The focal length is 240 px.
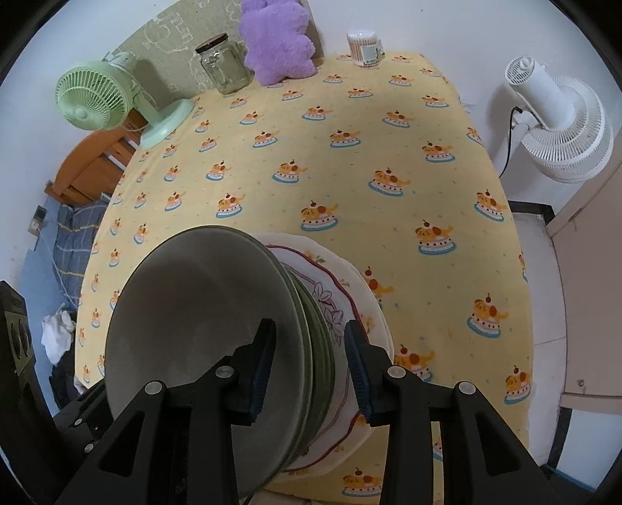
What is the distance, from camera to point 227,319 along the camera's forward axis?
12.9 cm

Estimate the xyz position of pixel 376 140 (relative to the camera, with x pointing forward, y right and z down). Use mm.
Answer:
(252, 80, -152)

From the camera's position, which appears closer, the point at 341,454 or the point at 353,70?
the point at 341,454

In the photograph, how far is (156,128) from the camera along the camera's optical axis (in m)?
0.41

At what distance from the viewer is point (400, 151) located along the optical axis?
0.24 meters

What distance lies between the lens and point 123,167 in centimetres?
67.7

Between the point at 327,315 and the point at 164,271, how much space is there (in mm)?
104

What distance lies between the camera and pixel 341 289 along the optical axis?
153 mm

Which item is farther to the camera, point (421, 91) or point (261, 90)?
point (261, 90)

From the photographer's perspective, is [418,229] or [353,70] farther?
[353,70]

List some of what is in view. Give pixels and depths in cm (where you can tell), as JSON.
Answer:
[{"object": "bowls", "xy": [202, 311], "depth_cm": 12.8}, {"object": "yellow patterned tablecloth", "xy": [350, 163], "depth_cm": 24.8}, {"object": "plate", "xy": [342, 295], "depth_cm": 15.1}, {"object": "cotton swab box", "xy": [364, 47]}, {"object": "purple plush", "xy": [276, 43]}, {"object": "glass jar", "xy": [224, 66]}]

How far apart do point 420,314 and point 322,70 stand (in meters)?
0.45

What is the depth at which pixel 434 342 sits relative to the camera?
0.17m

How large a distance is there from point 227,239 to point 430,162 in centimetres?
23.6

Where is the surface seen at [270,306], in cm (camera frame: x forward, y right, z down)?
(10.8, -1.8, 1.9)

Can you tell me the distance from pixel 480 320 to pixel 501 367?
50 mm

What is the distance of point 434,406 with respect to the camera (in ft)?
0.20

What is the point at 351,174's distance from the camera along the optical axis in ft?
0.80
